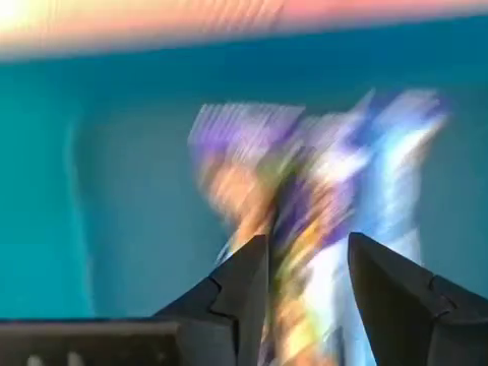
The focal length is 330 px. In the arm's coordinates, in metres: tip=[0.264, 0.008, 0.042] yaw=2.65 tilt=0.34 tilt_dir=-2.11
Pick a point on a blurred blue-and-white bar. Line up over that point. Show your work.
Blurred blue-and-white bar: at (391, 183)
Spot straight below the gripper: (298, 229)
Gap right in the picture ≈ 0.043 m
Gap up in the picture ≈ 0.021 m
Picture right, in the arm's axes = (cos(yaw), sin(yaw)) = (cos(2.65), sin(2.65)) = (-0.882, 0.472)
Picture up, in the arm's axes = (-sin(yaw), cos(yaw)) = (-0.472, -0.882)
Move = gap right × picture right + gap up × picture up = 0.043 × (-0.882, 0.472) + 0.021 × (-0.472, -0.882) = (-0.048, 0.002) m
Target = tip + move = (0.264, 0.008) + (-0.048, 0.002) = (0.216, 0.010) m
Length of the move = √((-0.048)² + 0.002²) = 0.048 m
Lined up before moving (within 0.02 m)? 0.048 ≥ 0.02, so no
